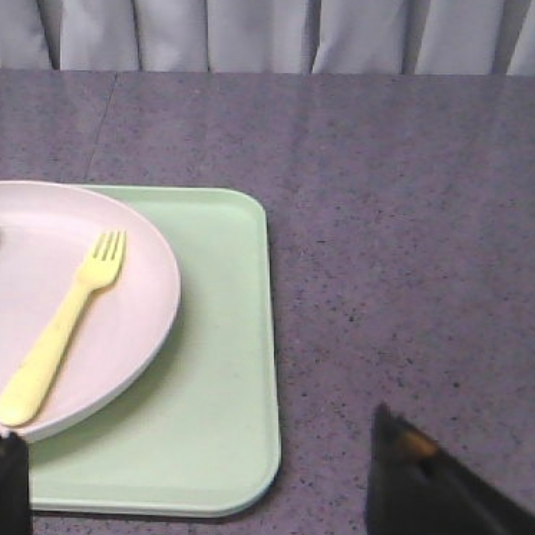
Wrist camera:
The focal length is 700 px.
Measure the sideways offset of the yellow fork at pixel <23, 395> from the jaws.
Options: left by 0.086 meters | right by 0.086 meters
left by 0.086 meters
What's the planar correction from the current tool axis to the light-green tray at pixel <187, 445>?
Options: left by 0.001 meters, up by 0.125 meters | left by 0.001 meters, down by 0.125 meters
left by 0.001 meters, down by 0.125 meters
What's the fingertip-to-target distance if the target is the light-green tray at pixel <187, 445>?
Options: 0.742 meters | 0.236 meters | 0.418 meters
0.236 meters
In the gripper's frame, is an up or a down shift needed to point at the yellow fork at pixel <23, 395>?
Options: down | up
down
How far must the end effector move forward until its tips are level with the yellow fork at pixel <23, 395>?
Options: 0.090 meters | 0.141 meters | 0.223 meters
0.223 meters
